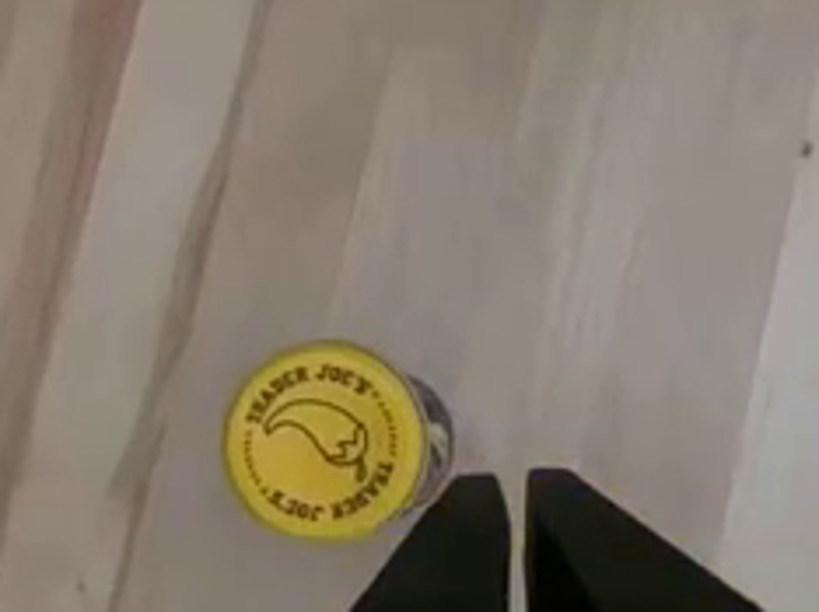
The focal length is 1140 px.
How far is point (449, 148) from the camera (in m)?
0.386
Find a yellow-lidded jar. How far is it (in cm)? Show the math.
Location: (334, 428)
Edges: (337, 344), (337, 540)
Size in the image = 540 - 344 = 196 px
True size ≈ 4.7 cm
Depth = focal length * true size / size in the image = 1140 * 4.7 / 196 = 27.3 cm
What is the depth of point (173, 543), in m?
0.384
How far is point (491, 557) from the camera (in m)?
0.086
